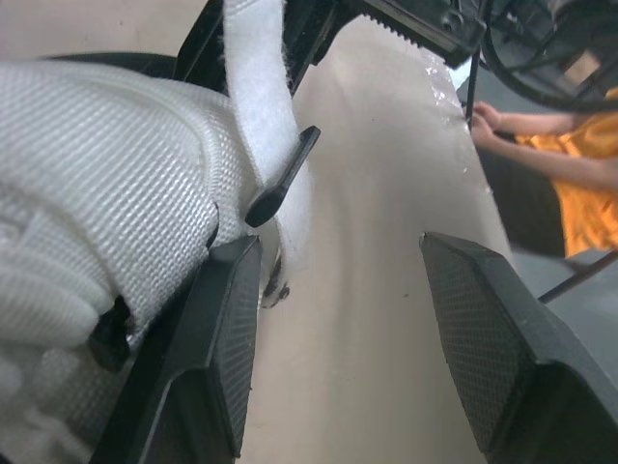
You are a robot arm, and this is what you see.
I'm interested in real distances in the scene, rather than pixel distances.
the spot at [285, 310] distance from the spot at [90, 104]: 0.08 metres
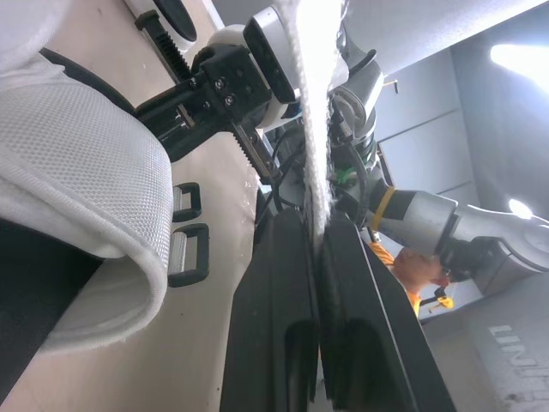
the spot at [81, 83] distance from the spot at [123, 188]: 0.05 metres
